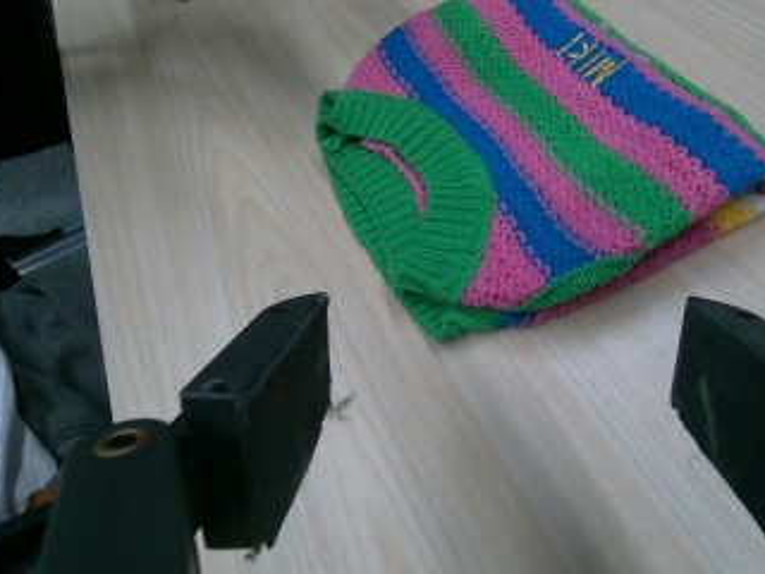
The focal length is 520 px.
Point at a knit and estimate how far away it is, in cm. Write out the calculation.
Position in the image: (541, 168)
Endpoints: (354, 234), (675, 73)
Span in pixels = √((675 - 354)² + (234 - 73)²) = 359 px
True span ≈ 13.0 cm
Distance = focal length · true span / span in pixels = 520 · 13.0 / 359 = 18.8 cm
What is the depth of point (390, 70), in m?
0.227
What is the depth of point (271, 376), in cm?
7.0
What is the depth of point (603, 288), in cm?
16.4
